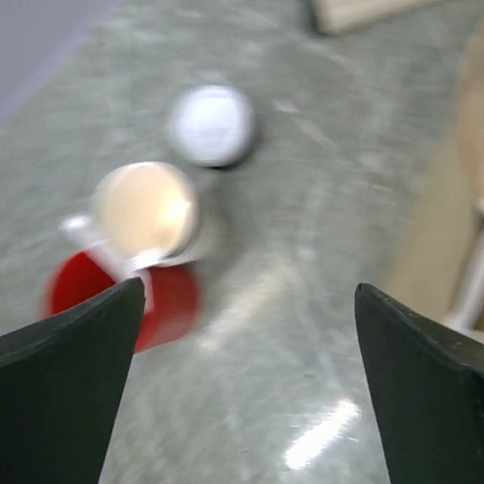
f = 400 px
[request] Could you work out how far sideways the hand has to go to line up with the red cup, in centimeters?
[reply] left by 18.0 cm
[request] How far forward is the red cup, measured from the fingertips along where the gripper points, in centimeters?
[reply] 13.7 cm
